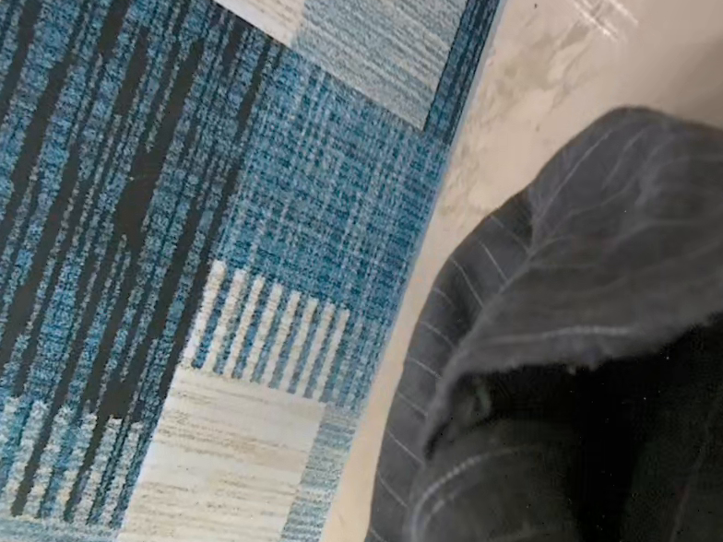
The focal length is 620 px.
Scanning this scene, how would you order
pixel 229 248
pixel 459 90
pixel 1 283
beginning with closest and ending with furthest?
pixel 1 283 → pixel 229 248 → pixel 459 90

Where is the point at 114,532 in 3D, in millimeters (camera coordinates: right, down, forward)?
(-159, 164, 434)

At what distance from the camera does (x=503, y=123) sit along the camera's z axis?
367 millimetres

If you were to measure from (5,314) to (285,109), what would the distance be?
8.03 inches

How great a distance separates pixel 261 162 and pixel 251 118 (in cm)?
2.7

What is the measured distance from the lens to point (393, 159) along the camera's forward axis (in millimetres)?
484

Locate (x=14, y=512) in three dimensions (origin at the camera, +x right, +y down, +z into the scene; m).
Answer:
(-0.206, 0.140, 0.411)

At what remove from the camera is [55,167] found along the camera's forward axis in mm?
404

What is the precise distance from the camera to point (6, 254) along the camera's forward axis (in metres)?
0.399

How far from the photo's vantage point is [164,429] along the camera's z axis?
44.0cm

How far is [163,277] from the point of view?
430mm

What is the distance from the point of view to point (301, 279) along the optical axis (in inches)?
18.31

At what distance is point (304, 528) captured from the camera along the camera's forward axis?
0.486 meters

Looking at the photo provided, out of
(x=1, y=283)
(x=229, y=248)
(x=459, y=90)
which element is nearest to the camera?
(x=1, y=283)

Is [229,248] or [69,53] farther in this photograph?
[229,248]

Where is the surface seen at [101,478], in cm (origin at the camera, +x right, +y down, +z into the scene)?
(-16.2, 12.8, 42.8)

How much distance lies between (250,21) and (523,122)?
19.3 centimetres

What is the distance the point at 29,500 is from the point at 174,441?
0.281 feet

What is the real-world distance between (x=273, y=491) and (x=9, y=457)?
0.164 m

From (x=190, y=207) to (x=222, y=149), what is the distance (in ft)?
0.135

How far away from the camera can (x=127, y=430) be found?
431mm

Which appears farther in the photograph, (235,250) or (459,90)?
(459,90)

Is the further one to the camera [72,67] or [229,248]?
[229,248]
